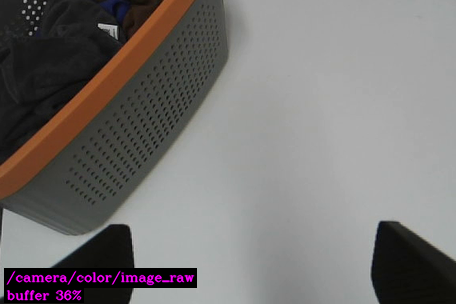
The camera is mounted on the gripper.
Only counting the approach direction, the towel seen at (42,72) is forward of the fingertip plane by 0.328 metres.
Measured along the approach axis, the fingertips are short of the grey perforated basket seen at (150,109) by 0.307 metres.
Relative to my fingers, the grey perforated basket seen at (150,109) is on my left.
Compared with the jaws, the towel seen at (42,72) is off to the left.
